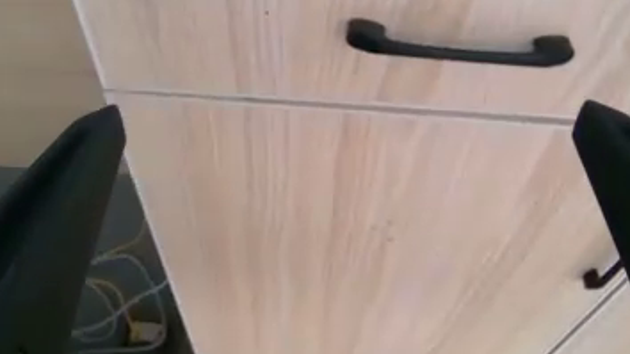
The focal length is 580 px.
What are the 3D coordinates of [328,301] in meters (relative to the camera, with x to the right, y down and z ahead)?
(0.015, 0.138, 0.653)

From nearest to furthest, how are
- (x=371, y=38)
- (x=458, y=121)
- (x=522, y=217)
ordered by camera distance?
(x=371, y=38) → (x=458, y=121) → (x=522, y=217)

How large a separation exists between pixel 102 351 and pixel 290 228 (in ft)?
2.319

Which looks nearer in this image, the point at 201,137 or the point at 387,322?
the point at 201,137

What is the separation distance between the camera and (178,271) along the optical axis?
2.019 ft

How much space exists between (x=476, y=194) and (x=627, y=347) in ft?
1.214

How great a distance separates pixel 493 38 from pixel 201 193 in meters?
0.275

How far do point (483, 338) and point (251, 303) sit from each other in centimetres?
27.9

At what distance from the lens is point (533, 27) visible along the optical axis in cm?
33.0

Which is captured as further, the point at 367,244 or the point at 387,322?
the point at 387,322

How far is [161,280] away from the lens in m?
1.149

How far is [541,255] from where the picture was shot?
54.9 cm

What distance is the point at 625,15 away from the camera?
1.057ft

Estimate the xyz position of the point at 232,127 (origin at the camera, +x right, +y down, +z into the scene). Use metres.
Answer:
(-0.060, -0.036, 0.418)

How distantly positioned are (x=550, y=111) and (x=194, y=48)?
0.794ft

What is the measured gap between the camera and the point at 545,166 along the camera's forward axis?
451mm

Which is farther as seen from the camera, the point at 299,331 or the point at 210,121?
the point at 299,331

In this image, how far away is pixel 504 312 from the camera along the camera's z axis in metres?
0.642

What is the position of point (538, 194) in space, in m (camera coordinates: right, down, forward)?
(0.185, 0.015, 0.482)

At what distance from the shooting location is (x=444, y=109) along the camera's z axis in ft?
1.298

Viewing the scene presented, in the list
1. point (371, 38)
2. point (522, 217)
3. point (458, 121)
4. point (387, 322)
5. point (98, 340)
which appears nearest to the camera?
point (371, 38)

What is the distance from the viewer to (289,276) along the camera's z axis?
613 millimetres

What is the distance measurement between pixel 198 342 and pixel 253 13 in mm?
564
